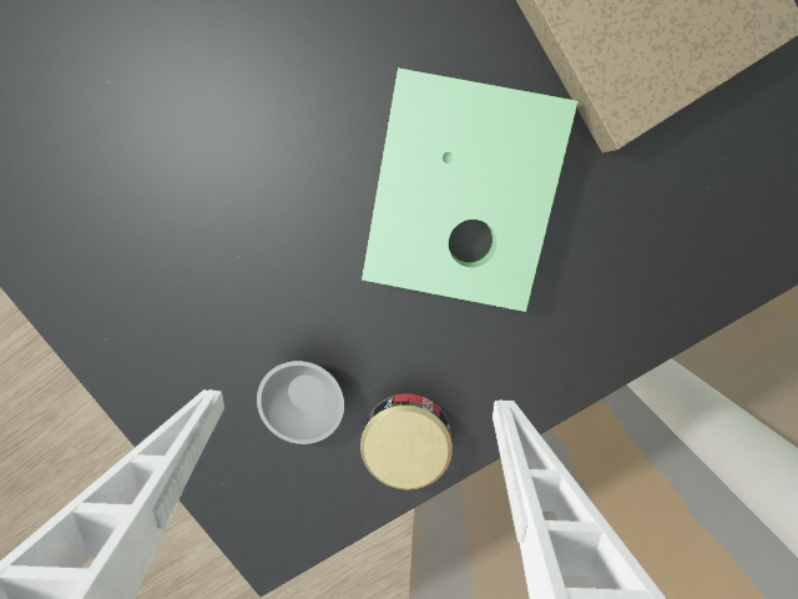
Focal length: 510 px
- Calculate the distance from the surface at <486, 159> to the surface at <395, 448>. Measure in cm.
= 26.6
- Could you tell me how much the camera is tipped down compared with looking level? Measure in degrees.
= 77
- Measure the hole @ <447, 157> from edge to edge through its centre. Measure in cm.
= 0.9
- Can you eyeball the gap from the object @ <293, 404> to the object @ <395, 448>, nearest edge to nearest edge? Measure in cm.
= 2.3
